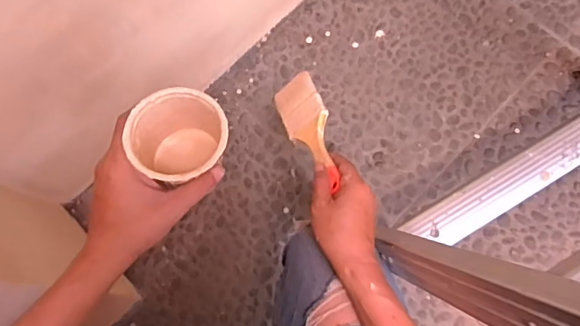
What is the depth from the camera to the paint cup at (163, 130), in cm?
48.5
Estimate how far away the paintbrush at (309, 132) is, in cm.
64.2
